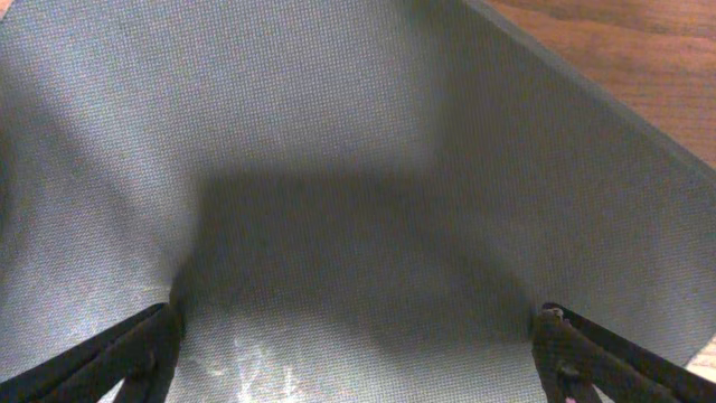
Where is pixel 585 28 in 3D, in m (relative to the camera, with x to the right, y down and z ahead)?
(0.110, -0.081, 0.171)

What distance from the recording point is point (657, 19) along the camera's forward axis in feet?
0.561

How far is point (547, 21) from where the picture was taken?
0.171 meters

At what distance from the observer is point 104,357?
0.068m

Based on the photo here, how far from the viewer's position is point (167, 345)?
0.090 meters

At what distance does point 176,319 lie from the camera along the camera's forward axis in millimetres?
95

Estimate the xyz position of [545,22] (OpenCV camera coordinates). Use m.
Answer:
(0.091, -0.084, 0.171)

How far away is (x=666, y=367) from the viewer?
0.200 feet

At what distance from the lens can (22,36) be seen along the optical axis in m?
0.104

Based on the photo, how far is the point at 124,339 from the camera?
2.92 inches

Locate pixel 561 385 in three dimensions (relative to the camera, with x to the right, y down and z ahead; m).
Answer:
(0.048, 0.043, 0.084)

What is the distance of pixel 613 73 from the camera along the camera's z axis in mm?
173
